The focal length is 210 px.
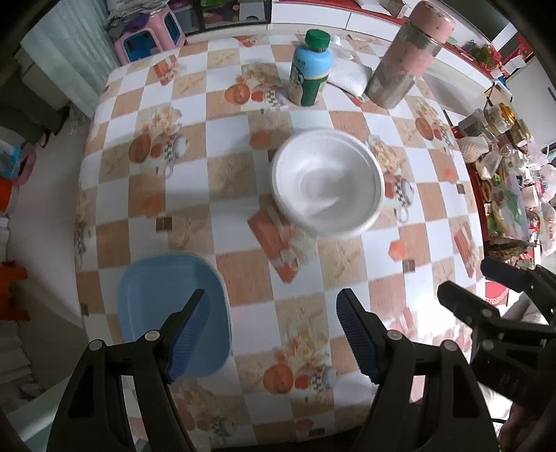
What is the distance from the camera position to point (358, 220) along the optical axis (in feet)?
0.74

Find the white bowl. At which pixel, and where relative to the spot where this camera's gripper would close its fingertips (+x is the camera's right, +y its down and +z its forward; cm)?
(327, 183), offset (7.1, -10.5, 13.5)

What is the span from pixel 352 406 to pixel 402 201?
326mm

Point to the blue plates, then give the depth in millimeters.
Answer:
[163, 296], 232 millimeters

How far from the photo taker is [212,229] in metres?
0.26

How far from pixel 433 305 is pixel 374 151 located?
0.870 feet

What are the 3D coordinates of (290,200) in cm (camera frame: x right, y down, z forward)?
(1.9, -4.1, 23.5)

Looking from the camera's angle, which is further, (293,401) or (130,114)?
(130,114)

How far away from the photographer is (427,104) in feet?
0.98

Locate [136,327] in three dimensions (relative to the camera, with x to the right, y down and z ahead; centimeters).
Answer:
(-17.3, 11.4, 21.2)

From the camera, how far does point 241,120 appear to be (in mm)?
276

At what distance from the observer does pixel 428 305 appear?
261 mm

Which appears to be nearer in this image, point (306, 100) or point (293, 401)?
point (293, 401)

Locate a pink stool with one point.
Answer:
(149,43)

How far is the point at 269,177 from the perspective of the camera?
26.7cm

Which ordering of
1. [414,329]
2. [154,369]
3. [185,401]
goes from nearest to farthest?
[154,369]
[185,401]
[414,329]

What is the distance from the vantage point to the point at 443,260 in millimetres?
269

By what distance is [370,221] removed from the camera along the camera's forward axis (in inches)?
8.55

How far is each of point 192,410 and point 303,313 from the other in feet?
0.76

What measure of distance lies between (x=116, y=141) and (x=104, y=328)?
297 millimetres
